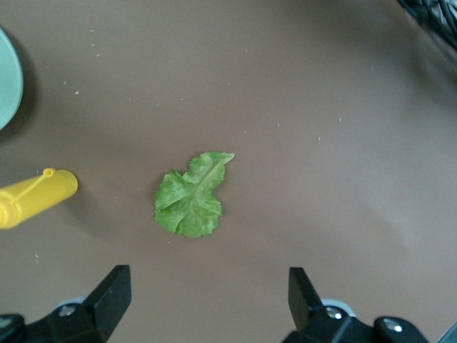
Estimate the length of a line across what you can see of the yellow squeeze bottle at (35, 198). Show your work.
True size: about 4.6 cm
Endpoints: (25, 180), (42, 211)
Size in the image = sqrt((42 - 25)^2 + (211 - 180)^2) = 35 px
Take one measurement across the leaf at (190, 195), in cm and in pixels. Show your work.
True size: about 13.9 cm
Endpoints: (182, 234), (199, 156)
Size in the image = sqrt((199 - 182)^2 + (234 - 156)^2) = 80 px
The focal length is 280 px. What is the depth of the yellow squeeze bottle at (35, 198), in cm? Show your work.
Depth = focal length * true size / size in the image = 280 * 4.6 / 35 = 36.8 cm
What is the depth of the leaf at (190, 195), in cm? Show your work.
Depth = focal length * true size / size in the image = 280 * 13.9 / 80 = 48.6 cm
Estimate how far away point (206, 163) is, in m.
0.45
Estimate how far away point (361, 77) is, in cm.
44.2
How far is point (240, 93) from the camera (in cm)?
44.0
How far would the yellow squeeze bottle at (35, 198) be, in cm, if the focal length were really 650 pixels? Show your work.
Depth = focal length * true size / size in the image = 650 * 4.6 / 35 = 85.4 cm
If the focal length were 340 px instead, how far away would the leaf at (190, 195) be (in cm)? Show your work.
Depth = focal length * true size / size in the image = 340 * 13.9 / 80 = 59.1 cm
